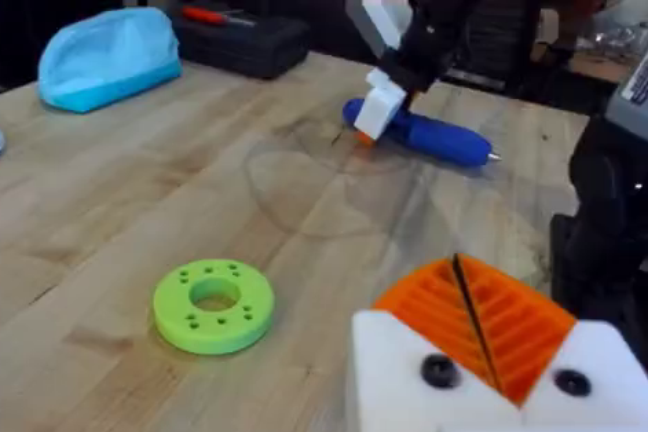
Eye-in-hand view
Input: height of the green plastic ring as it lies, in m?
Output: 0.020
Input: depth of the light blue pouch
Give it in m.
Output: 0.649
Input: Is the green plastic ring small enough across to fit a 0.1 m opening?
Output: Yes
